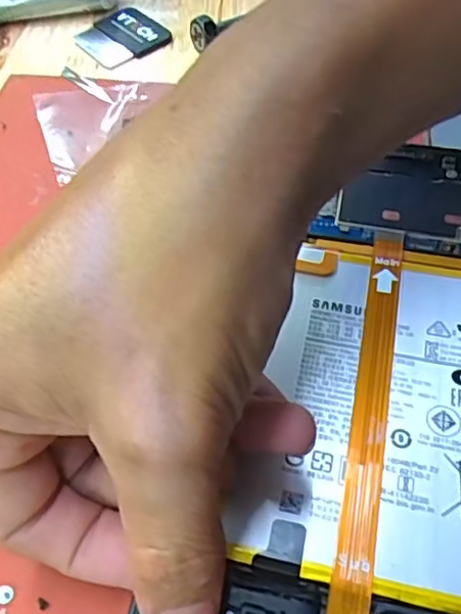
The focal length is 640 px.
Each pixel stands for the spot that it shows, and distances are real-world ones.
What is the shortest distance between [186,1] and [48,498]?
0.30 metres

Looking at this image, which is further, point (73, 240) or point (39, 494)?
point (39, 494)

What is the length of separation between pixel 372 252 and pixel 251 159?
0.11m

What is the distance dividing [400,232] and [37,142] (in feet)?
0.52

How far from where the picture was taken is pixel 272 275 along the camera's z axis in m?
0.13

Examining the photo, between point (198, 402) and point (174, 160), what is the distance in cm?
4.7

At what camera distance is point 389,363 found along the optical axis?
202 mm

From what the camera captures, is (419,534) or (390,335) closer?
(419,534)

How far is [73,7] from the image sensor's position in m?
0.34

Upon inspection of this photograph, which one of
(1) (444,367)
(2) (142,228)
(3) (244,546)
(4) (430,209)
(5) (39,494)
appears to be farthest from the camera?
(4) (430,209)

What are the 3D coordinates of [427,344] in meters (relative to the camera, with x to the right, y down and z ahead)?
(0.063, 0.012, 0.206)

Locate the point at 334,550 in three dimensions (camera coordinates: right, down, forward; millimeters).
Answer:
(27, 64, 168)

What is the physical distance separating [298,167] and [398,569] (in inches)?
4.20

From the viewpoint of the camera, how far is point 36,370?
0.13 m

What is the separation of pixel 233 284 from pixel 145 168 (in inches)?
1.14

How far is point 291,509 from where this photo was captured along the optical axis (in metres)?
0.17

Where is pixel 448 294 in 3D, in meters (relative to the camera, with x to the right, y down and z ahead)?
(0.074, -0.004, 0.218)

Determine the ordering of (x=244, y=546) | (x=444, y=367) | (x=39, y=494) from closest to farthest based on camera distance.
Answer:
(x=39, y=494) < (x=244, y=546) < (x=444, y=367)

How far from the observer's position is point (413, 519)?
0.17 meters

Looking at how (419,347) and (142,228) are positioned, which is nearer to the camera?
(142,228)

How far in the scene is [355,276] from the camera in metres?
0.22

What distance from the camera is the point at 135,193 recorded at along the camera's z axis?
0.12m

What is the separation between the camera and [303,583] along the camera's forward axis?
165 mm
